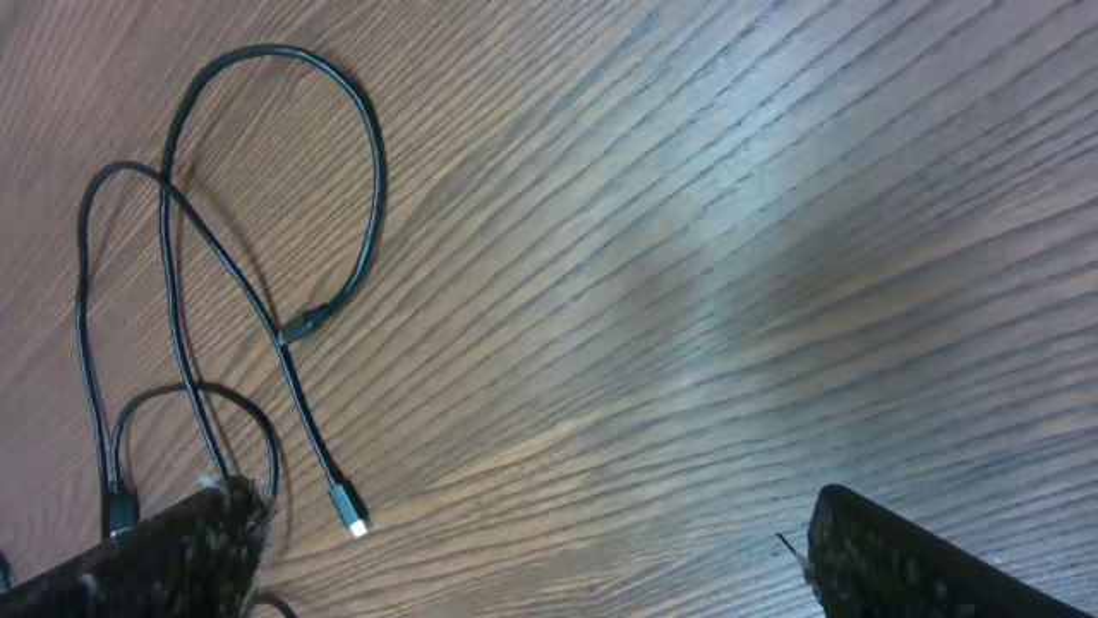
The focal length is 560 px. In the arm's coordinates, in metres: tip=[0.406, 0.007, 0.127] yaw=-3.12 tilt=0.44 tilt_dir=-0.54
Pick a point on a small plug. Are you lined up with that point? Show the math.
Small plug: pixel (345, 498)
Going straight down, the gripper lands at: (673, 332)
Error right in the image ≈ -0.170 m
Error up in the image ≈ -0.109 m
Image right, in the arm's axes = (cos(yaw), sin(yaw)) = (cos(-3.12), sin(-3.12)) = (-1.000, -0.022)
Image up, in the arm's axes = (-sin(yaw), cos(yaw)) = (0.022, -1.000)
Move = error right × image right + error up × image up = -0.170 × (-1.000, -0.022) + (-0.109) × (0.022, -1.000) = (0.168, 0.113) m
Goal = tip + move = (0.406, 0.007) + (0.168, 0.113) = (0.574, 0.120) m
Distance to move = √(0.168² + 0.113²) = 0.202 m
Lined up (within 0.02 m)? 0.202 ≥ 0.02, so no
